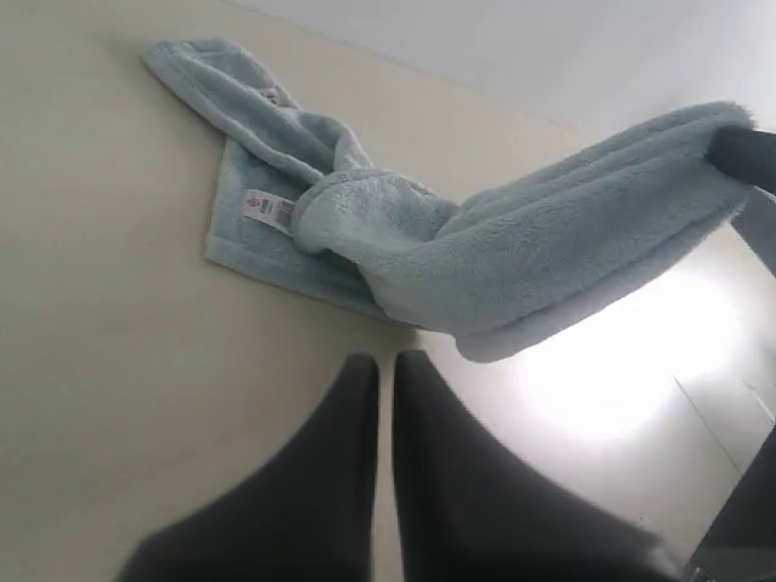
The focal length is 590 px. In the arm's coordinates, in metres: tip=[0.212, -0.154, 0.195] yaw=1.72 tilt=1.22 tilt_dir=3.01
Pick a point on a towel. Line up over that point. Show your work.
Towel: pixel (485, 256)
Going straight down, the gripper lands: below the image
Gap right in the image: about 0.153 m
Gap up in the image: about 0.214 m
Image right, in the arm's axes = (cos(yaw), sin(yaw)) = (cos(1.72), sin(1.72)) = (-0.149, 0.989)
Image up, in the arm's axes = (-sin(yaw), cos(yaw)) = (-0.989, -0.149)
Move = gap right * image right + gap up * image up = 0.153 * (-0.149, 0.989) + 0.214 * (-0.989, -0.149) = (-0.234, 0.119) m
Goal = tip + move = (0.212, -0.154) + (-0.234, 0.119) = (-0.022, -0.035) m
Distance to move = sqrt((-0.234)^2 + 0.119^2) = 0.263 m
Already lined up (within 0.02 m)? 0.263 >= 0.02, so no
